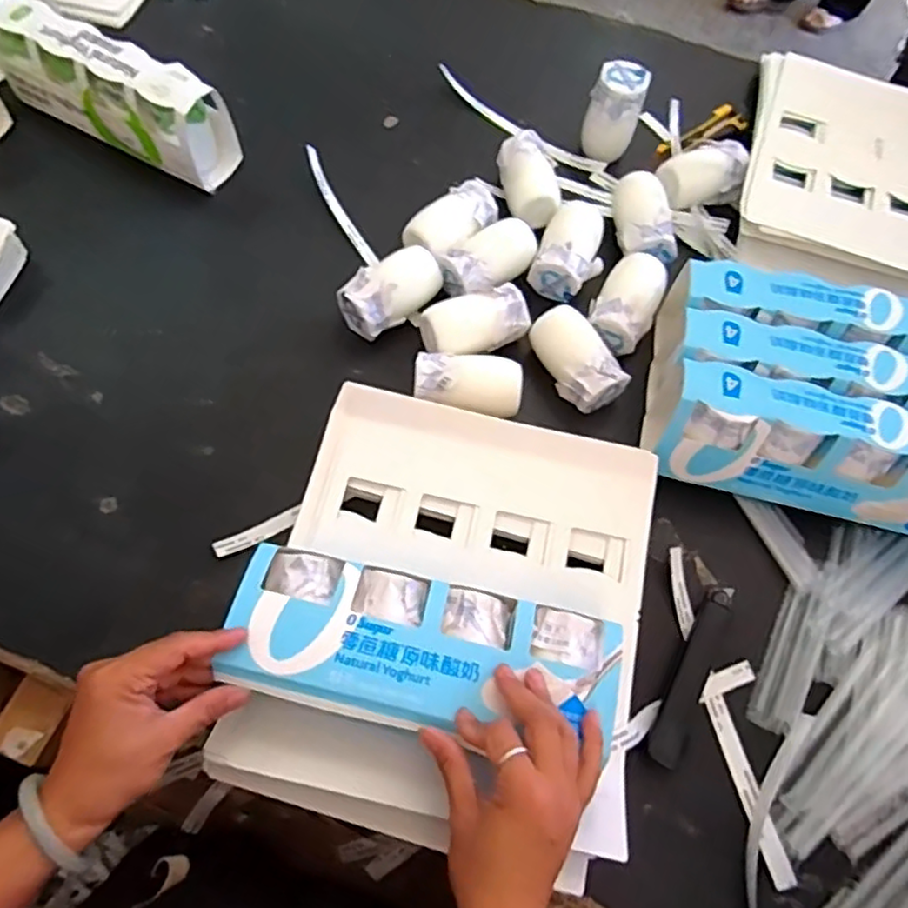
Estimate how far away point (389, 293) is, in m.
0.621
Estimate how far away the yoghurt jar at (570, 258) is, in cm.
68.2
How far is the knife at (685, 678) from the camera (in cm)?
53.2
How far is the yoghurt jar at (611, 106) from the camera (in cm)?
74.1
